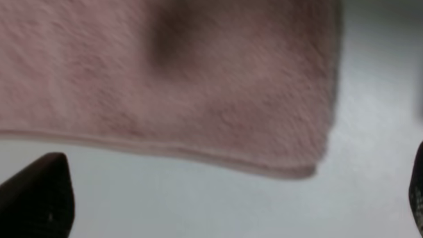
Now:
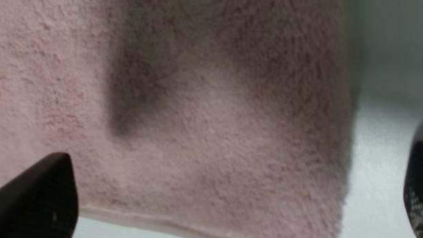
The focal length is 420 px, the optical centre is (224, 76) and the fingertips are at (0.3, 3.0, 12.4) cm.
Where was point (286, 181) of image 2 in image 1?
[281, 106]
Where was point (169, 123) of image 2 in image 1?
[182, 62]
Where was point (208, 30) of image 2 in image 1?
out of view
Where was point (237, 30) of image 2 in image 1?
out of view
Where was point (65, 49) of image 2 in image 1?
out of view
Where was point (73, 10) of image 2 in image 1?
out of view
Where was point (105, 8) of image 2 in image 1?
out of view
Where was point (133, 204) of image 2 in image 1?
[150, 135]
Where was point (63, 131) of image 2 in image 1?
[89, 70]
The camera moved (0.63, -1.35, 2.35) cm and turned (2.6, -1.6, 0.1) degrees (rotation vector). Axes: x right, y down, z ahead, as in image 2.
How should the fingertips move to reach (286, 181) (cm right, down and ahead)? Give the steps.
Match in image 1: (281, 106)
Lens distortion: small
Without the rotation = (281, 106) rotated by (-2.6, 1.6, -0.1) degrees = (293, 125)
Shift in y = 125 - 181 = -56 px
Pixels from centre = 125 - 76 = 49 px
Depth = (focal length * move down - pixels from centre * move ahead) / shift = (420 * (-1.35) - 49 * 2.35) / (-56) = (-567 - 115.15) / (-56) = -682.15 / (-56) = 12.2 cm
Right of the camera = (x - centre x) * depth / focal length = (286 - 224) * 12.2 / 420 = 1.8 cm
Down from the camera = (y - centre y) * depth / focal length = (181 - 76) * 12.2 / 420 = 3.0 cm
Offset = (right, down, depth) - fingertips = (1.8, 3.0, 12.2) - (0.3, 3.0, 12.4) = (1.5, 0.0, -0.2) cm
If I closed now, would that point be between the fingertips? yes
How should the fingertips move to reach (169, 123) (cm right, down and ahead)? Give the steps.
Match in image 1: (182, 62)
Lens distortion: small
Without the rotation = (182, 62) rotated by (-2.6, 1.6, -0.1) degrees = (194, 81)
Shift in y = 81 - 123 = -42 px
Pixels from centre = 81 - 76 = 5 px
Depth = (focal length * move down - pixels from centre * move ahead) / shift = (420 * (-1.35) - 5 * 2.35) / (-42) = (-567 - 11.75) / (-42) = -578.75 / (-42) = 13.8 cm
Right of the camera = (x - centre x) * depth / focal length = (169 - 224) * 13.8 / 420 = -1.8 cm
Down from the camera = (y - centre y) * depth / focal length = (123 - 76) * 13.8 / 420 = 1.5 cm
Offset = (right, down, depth) - fingertips = (-1.8, 1.5, 13.8) - (0.3, 3.0, 12.4) = (-2.1, -1.5, 1.4) cm
If I closed now, would that point be between the fingertips? no
